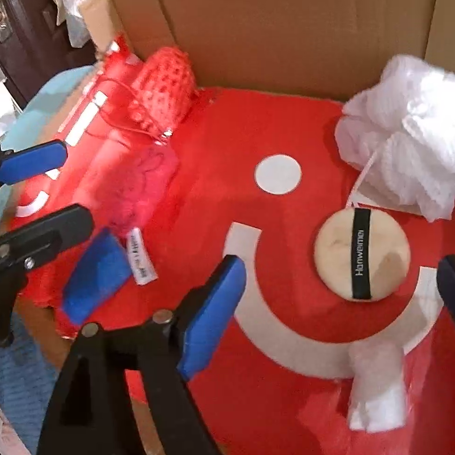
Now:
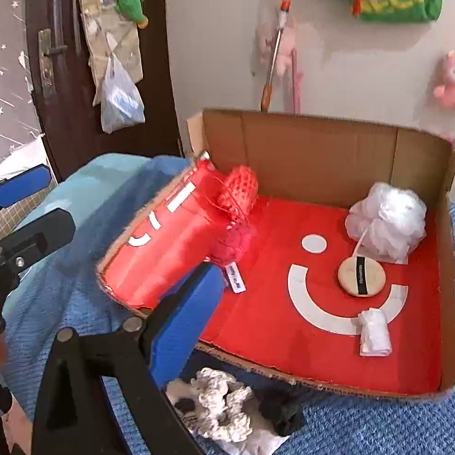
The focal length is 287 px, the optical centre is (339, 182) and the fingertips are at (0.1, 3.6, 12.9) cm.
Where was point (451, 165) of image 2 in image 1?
out of view
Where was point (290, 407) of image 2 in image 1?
out of view
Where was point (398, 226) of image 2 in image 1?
[443, 152]
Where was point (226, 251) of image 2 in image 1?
[123, 209]
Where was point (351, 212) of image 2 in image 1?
[348, 113]
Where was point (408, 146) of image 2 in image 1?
out of view
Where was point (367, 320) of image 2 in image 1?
[365, 366]
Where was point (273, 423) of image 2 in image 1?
out of view
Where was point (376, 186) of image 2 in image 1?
[397, 61]
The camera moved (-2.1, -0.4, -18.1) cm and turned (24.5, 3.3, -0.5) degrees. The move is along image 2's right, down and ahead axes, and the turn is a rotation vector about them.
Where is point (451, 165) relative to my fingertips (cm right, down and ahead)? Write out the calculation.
In image 1: out of view, so can't triangulate
Depth by eye ~ 31.7 cm
Right of the camera ~ 13.1 cm
Down from the camera ~ -2.0 cm
From the fingertips = (right, down, depth) - fingertips = (13.1, -2.0, 31.7) - (0.1, 3.6, 12.9) = (13.0, -5.6, 18.8) cm
If I closed now, would that point be between the fingertips? no
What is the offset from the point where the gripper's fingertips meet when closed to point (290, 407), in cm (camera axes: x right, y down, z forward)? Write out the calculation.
In image 1: out of view, so can't triangulate
Depth by eye ~ 16.9 cm
Right of the camera ~ -3.8 cm
Down from the camera ~ 17.4 cm
From the fingertips = (right, down, depth) - fingertips = (-3.8, 17.4, 16.9) - (0.1, 3.6, 12.9) = (-3.9, 13.8, 4.0) cm
If I closed now, would that point be between the fingertips? no
